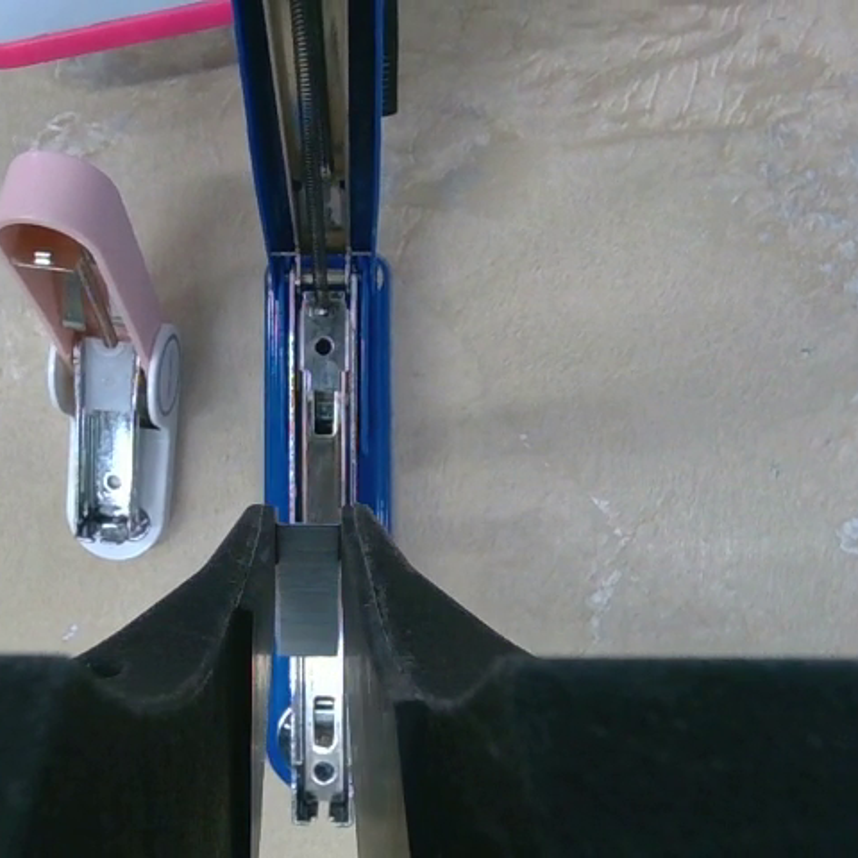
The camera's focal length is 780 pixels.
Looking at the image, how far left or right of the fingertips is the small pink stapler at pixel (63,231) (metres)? 0.043m left
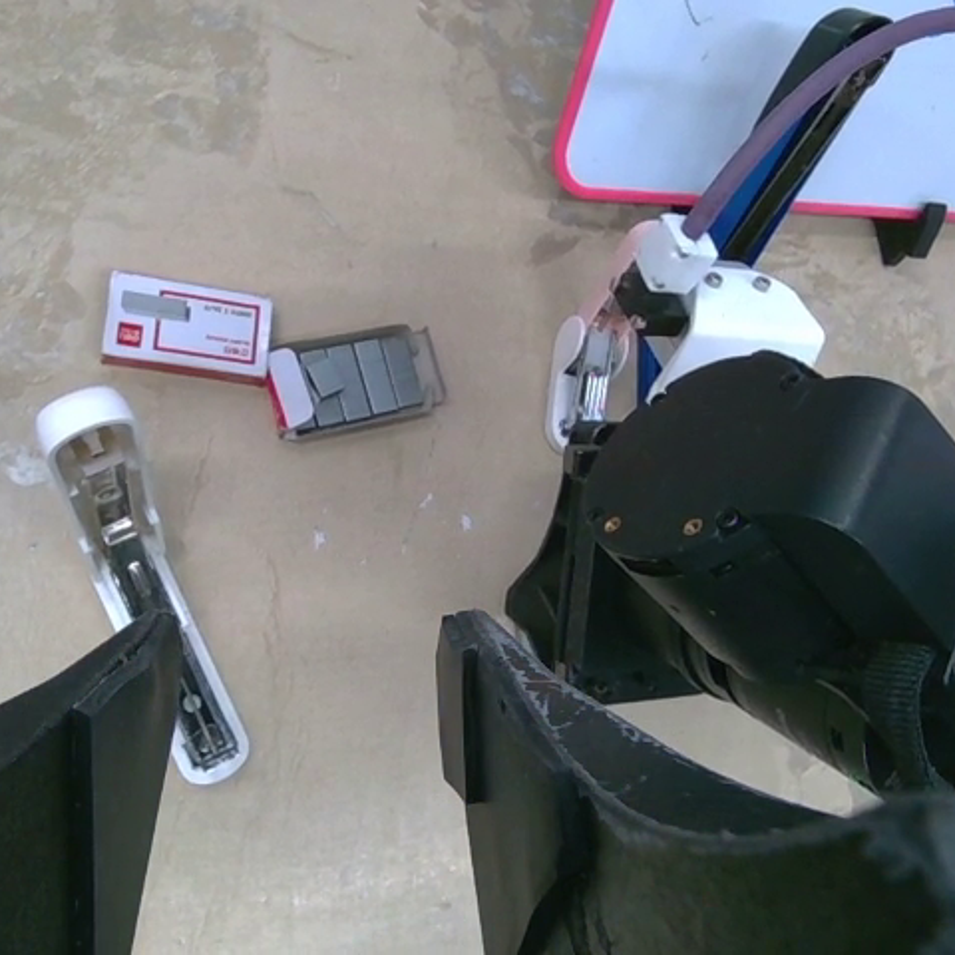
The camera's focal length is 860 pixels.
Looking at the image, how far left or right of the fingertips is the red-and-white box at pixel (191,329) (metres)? 0.065m left
